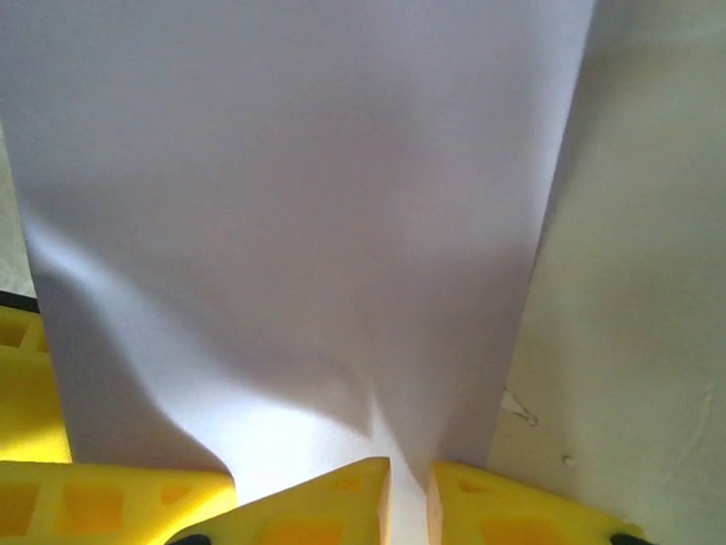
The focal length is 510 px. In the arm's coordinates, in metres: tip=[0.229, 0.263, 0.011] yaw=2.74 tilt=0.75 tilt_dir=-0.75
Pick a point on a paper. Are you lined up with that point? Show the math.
Paper: at (281, 179)
Going straight down, the gripper lands at: (417, 481)
Error right in the picture ≈ -0.026 m
Error up in the picture ≈ 0.054 m
Picture right, in the arm's axes = (cos(yaw), sin(yaw)) = (cos(2.74), sin(2.74)) = (-0.920, 0.391)
Picture up, in the arm's axes = (-sin(yaw), cos(yaw)) = (-0.391, -0.920)
Move = error right * picture right + error up * picture up = -0.026 * (-0.920, 0.391) + 0.054 * (-0.391, -0.920) = (0.003, -0.060) m
Goal = tip + move = (0.229, 0.263) + (0.003, -0.060) = (0.232, 0.203) m
Distance to move = sqrt(0.003^2 + (-0.060)^2) = 0.060 m
Lined up (within 0.02 m)? 0.060 >= 0.02, so no
